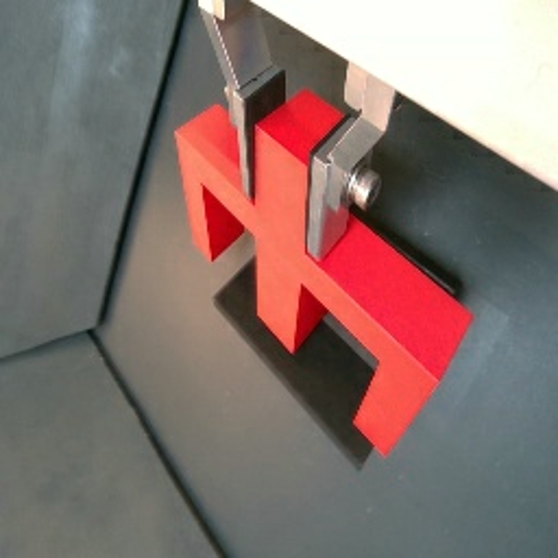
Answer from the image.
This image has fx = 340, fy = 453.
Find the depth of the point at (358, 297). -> 13.5 centimetres
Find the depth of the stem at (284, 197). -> 13.8 centimetres
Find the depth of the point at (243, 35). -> 12.2 centimetres
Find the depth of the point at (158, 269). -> 31.5 centimetres
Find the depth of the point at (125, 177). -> 31.4 centimetres
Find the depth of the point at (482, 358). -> 17.7 centimetres
